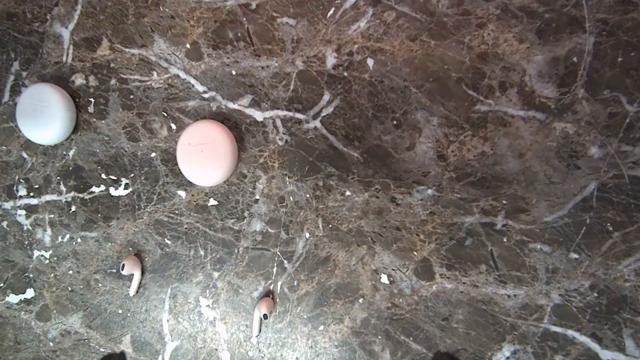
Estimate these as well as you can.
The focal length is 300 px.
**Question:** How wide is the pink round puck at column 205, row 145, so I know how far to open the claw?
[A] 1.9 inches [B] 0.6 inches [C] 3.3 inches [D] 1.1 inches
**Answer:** A

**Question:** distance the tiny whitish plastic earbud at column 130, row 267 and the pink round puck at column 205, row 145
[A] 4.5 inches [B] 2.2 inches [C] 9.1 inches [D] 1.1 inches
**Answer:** A

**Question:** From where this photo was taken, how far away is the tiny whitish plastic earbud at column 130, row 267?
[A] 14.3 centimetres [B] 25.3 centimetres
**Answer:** B

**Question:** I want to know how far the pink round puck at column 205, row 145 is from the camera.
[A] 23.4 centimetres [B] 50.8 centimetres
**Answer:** A

